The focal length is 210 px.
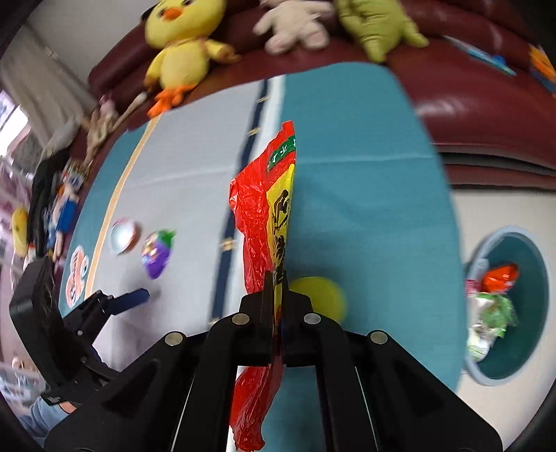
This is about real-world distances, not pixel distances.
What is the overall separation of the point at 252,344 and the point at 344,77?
1.316 feet

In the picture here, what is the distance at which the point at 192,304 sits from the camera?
0.222 metres

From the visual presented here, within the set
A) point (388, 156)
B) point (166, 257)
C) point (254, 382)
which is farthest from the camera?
point (166, 257)

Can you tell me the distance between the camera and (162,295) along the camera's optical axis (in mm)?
239

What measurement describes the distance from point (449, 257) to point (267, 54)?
0.736 m

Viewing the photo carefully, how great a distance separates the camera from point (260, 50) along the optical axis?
1.942 ft

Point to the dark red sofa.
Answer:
(469, 104)

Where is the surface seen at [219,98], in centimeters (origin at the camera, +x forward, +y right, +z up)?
(39.1, -11.8, 26.9)

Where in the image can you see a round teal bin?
(507,232)

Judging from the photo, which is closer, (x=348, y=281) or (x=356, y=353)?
(x=356, y=353)

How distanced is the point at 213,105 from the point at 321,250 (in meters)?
0.376

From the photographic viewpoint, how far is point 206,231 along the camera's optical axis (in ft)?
0.841

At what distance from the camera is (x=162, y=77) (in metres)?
0.597

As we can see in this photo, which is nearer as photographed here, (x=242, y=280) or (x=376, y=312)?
(x=376, y=312)

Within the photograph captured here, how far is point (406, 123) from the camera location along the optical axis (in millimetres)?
218

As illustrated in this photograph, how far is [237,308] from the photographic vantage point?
0.204 m

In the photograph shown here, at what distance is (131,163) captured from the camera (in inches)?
16.87

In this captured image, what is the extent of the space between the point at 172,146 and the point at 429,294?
0.463 m

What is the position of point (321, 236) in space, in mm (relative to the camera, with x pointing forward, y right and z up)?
(205, 46, -12)
